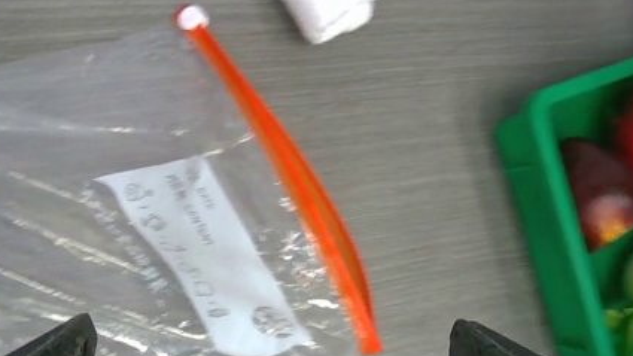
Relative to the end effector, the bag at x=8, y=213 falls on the left.
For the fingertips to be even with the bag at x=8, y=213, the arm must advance 0.162 metres.
